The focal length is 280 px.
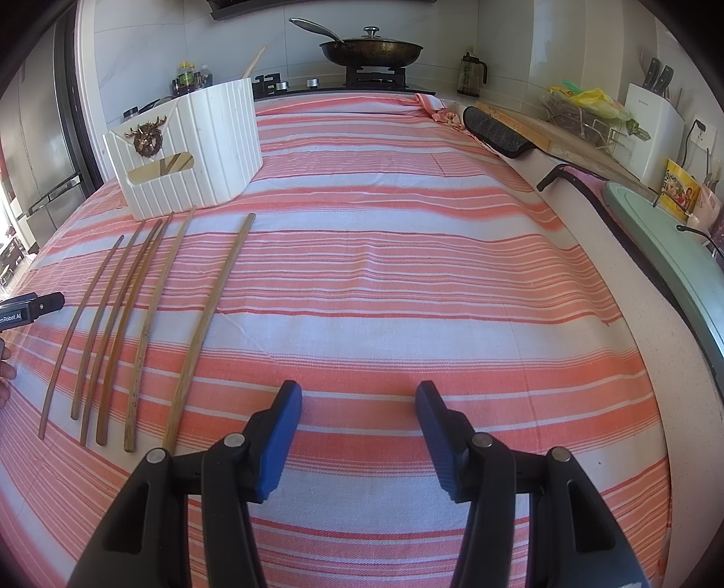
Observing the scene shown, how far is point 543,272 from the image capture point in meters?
0.167

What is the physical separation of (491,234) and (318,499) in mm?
216

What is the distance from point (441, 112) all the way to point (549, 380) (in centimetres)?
60.7

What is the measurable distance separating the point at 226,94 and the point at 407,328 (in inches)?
10.33

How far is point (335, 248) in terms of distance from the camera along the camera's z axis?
0.191 m

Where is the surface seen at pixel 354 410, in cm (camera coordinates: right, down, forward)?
(-0.1, 4.4, 11.9)

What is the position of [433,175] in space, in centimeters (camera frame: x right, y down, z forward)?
(8.3, -15.0, 26.8)

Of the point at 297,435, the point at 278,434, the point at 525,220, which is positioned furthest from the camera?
the point at 525,220

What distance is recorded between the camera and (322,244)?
0.638 feet

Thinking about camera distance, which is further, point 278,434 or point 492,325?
point 492,325

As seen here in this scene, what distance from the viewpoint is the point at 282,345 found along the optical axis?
14.1 cm

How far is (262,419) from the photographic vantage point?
0.086 meters

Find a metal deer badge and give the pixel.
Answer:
(147,134)

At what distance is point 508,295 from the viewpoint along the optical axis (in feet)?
0.524

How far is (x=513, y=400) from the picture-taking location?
116 millimetres

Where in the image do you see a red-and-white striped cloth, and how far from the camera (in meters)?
(407,281), 0.169 meters

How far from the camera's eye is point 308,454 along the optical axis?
0.347 ft

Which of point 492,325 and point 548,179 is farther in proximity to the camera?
point 548,179

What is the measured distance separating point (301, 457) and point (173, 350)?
0.323 ft
